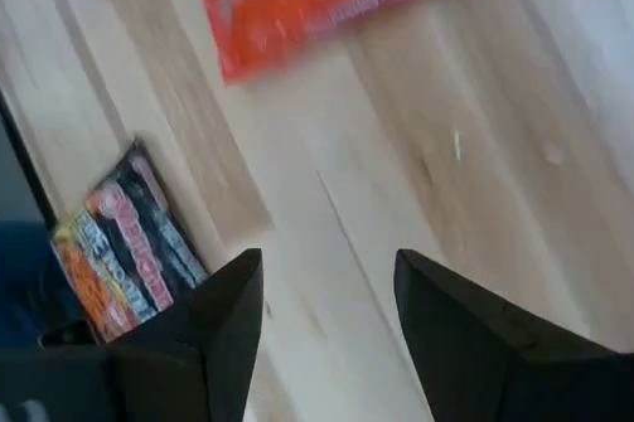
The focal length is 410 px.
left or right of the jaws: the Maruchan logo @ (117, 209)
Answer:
left
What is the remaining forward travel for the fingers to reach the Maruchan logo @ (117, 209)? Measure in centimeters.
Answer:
17.0
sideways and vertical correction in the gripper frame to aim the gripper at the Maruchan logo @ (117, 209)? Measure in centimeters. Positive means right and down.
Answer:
[-13.4, 5.2]
